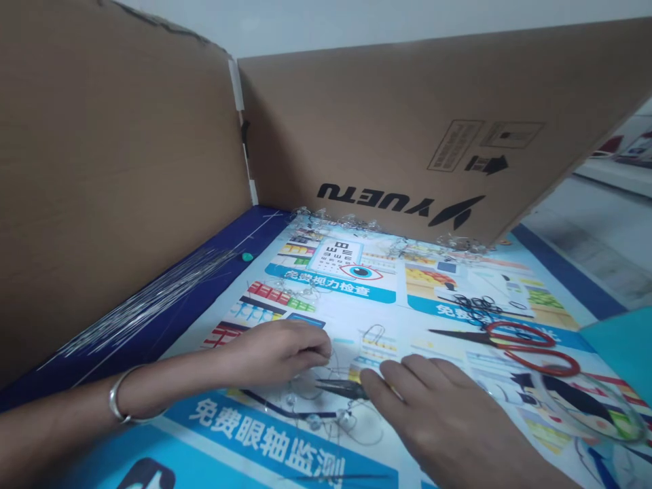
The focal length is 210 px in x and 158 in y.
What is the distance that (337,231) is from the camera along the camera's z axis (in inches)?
23.00

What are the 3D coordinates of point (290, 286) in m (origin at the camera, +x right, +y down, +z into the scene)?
(-0.068, 0.102, 0.390)

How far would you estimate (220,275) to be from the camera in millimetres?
399

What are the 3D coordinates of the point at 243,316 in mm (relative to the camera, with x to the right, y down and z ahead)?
(-131, 151, 324)

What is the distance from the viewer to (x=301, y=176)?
58.7cm

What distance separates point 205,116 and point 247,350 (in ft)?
1.76

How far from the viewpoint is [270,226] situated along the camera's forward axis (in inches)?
23.63

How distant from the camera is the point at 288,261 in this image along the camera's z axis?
1.491 ft

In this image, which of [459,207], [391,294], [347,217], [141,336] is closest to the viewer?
[141,336]

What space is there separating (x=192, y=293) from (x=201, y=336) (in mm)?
112

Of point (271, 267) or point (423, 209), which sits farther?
point (423, 209)

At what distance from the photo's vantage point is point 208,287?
374 mm

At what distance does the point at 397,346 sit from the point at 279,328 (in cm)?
20.3

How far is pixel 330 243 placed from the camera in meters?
0.54

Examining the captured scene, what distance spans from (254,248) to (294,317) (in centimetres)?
23.2

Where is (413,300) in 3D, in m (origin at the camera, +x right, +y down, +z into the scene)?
(0.148, 0.131, 0.411)

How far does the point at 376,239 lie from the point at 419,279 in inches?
6.96

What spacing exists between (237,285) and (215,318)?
0.09 meters

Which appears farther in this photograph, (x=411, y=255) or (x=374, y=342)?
(x=411, y=255)

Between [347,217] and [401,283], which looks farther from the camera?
[347,217]

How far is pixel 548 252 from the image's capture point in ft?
2.17

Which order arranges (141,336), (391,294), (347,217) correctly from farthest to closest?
(347,217)
(391,294)
(141,336)

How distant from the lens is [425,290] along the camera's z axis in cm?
43.8
